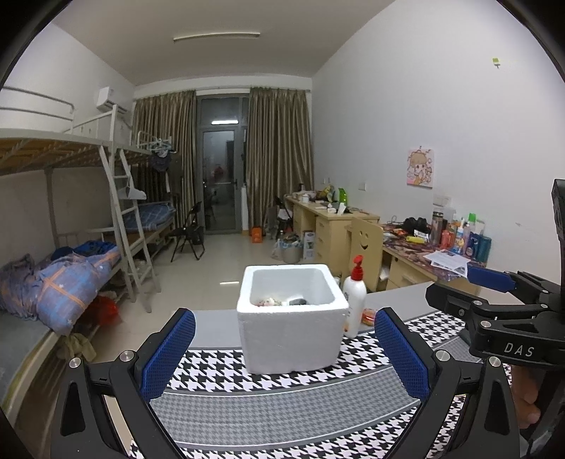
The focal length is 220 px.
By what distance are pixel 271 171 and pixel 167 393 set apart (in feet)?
12.014

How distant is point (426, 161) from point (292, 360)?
5.386ft

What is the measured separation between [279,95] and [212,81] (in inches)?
49.57

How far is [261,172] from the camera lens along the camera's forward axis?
11.719 ft

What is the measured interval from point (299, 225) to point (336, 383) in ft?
8.541

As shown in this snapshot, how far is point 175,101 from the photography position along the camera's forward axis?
9.252 feet

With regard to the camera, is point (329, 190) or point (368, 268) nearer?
point (368, 268)

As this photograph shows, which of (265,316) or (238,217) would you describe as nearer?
(265,316)

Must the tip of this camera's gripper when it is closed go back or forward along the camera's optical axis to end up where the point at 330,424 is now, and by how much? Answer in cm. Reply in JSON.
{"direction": "forward", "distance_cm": 12.2}

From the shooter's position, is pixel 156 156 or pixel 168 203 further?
pixel 168 203

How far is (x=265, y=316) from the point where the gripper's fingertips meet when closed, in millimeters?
196

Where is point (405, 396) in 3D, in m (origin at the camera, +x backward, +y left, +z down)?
(-0.281, -0.224, 0.277)

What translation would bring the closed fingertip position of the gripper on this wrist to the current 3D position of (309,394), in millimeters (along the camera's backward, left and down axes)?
(-188, -46, 228)

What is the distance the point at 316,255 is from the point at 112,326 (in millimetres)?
2115

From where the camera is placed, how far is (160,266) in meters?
2.488

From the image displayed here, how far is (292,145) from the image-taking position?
3.548 meters

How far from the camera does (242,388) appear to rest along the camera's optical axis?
328mm

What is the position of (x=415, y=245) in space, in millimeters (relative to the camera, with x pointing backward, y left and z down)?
(-1124, -778, -3)

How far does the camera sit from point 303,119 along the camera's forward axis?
11.256 feet

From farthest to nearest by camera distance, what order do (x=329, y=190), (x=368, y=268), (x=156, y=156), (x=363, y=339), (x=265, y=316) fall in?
(x=329, y=190) → (x=156, y=156) → (x=368, y=268) → (x=363, y=339) → (x=265, y=316)

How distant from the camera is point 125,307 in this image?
1584 mm

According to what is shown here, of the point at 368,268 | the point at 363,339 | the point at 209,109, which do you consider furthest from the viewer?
the point at 209,109

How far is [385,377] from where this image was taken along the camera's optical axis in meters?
0.335

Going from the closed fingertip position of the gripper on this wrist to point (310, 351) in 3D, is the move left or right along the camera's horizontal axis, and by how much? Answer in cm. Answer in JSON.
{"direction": "right", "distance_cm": 4.6}

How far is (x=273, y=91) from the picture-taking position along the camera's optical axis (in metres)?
3.156

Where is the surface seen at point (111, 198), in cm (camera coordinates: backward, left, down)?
(-135.8, 143.3, -39.2)

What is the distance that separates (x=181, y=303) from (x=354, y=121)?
271.2cm
